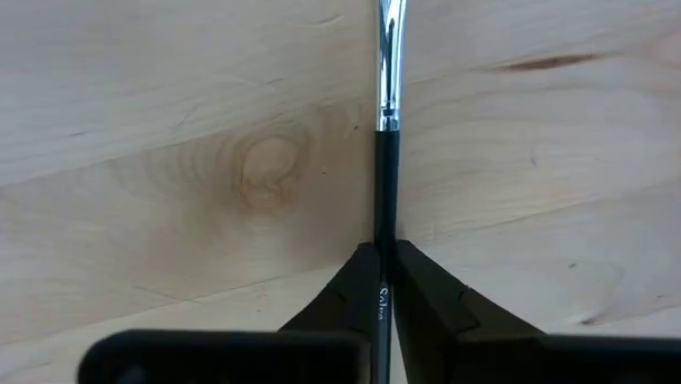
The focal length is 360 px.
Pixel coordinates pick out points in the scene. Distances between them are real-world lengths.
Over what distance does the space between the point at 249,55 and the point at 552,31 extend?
0.242ft

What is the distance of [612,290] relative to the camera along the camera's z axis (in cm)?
11.3

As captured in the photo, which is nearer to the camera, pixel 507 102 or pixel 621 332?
pixel 507 102

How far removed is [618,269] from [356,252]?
0.084m

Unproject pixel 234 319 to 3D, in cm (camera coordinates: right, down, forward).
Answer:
(-3.2, 3.8, 10.8)

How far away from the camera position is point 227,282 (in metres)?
0.104

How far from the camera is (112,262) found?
10.0 centimetres

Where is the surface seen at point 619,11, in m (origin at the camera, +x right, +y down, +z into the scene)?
(0.067, -0.044, 0.087)

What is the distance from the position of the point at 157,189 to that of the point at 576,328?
135mm

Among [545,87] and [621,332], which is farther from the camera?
[621,332]

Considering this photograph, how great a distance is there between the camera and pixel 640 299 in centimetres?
11.5

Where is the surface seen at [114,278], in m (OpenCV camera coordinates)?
(-0.064, 0.024, 0.101)

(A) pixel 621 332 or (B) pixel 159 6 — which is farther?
(A) pixel 621 332

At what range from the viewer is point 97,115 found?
8.7cm

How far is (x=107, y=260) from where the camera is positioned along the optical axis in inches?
3.92

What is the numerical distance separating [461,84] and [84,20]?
9.0 centimetres

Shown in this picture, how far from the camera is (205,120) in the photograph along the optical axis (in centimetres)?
8.9

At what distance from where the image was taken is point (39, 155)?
3.52 inches

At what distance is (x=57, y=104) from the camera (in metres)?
0.086

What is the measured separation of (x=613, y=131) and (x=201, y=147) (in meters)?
0.109

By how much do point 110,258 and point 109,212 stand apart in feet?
0.045
